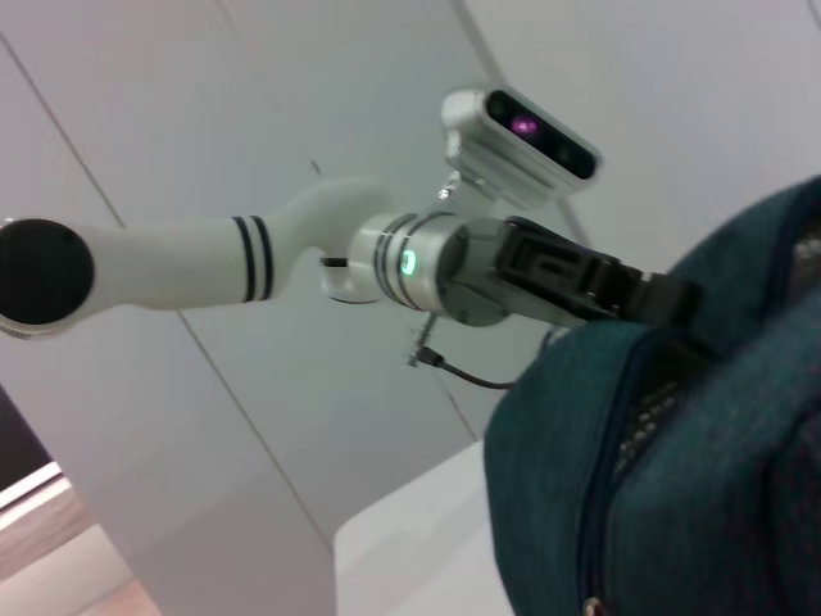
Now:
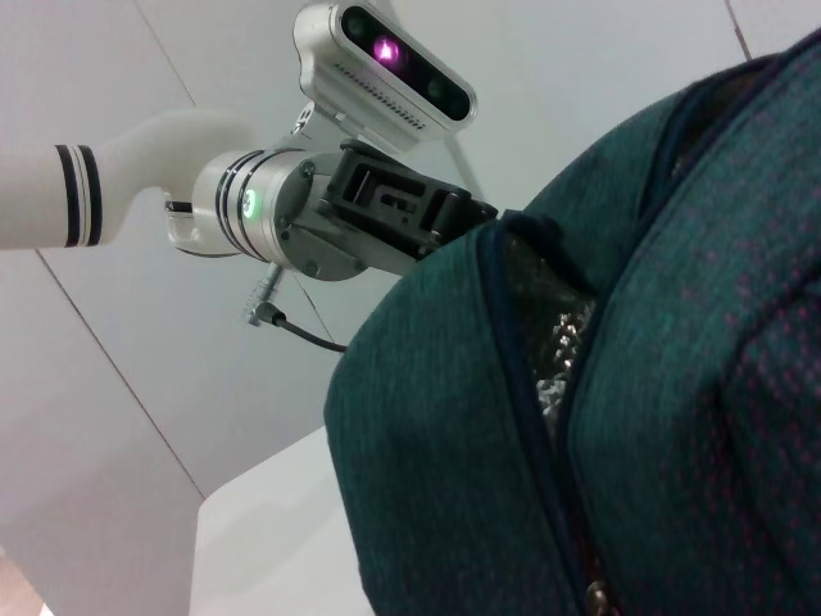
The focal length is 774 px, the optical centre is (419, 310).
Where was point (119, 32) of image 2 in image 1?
[243, 98]
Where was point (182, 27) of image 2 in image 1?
[299, 90]
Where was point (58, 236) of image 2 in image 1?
[237, 295]
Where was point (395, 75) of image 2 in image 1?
[532, 145]
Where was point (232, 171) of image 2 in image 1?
[388, 233]
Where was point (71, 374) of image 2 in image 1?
[200, 412]
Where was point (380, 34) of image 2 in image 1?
[519, 112]
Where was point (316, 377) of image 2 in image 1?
[424, 414]
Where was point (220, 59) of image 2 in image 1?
[332, 118]
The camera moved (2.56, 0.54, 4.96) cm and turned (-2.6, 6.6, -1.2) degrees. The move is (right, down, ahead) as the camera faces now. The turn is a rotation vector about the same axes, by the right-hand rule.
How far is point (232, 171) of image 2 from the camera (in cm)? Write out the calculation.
Match in image 1: (388, 233)
Lens distortion: small
Corrected for the turn = (388, 233) rotated by (2.6, -6.6, 1.2) degrees = (299, 195)
Parallax in x = 299 - 232 = 67 px
Pixels from centre = 299 - 419 = -120 px
Depth = (focal length * move right - pixels from centre * move ahead) / parallax = (774 * 2.56 - (-120) * 4.96) / 67 = (1981.44 - (-595.2)) / 67 = 2576.64 / 67 = 38.5 cm
